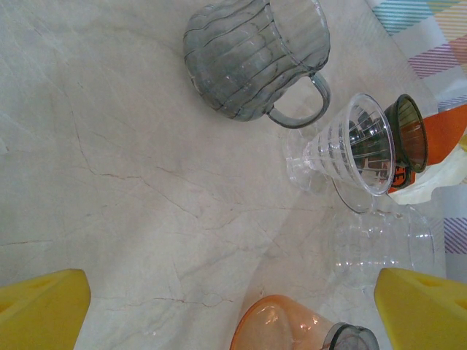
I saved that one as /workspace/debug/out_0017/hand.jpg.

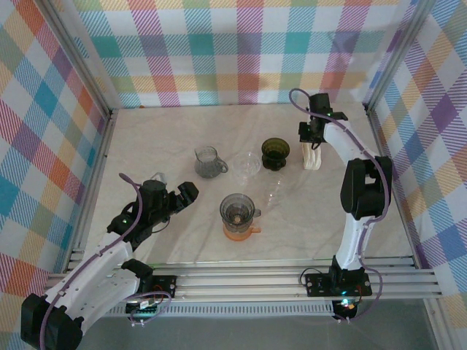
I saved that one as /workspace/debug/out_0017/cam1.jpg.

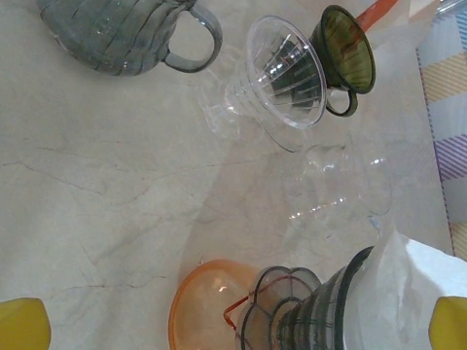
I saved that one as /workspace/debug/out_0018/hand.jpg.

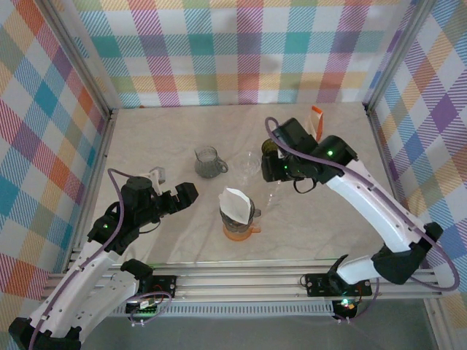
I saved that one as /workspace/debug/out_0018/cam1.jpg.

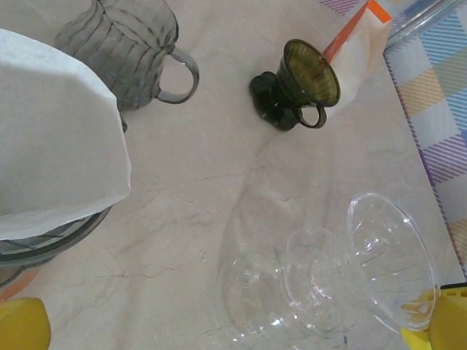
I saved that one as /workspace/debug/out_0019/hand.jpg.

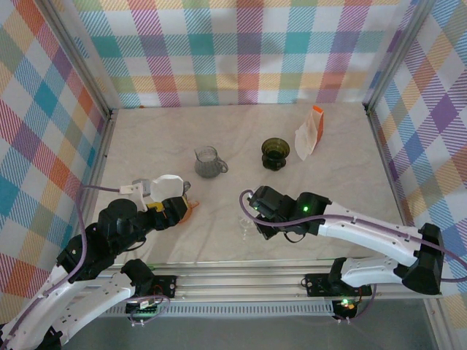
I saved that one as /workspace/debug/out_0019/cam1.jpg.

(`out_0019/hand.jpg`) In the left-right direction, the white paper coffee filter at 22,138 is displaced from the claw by 4.2 inches left.
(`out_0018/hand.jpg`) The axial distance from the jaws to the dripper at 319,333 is 2.9 inches.
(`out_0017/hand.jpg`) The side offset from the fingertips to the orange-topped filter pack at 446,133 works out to 11.8 inches right.
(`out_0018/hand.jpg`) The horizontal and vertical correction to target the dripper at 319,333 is 1.7 inches right and 3.6 inches down.
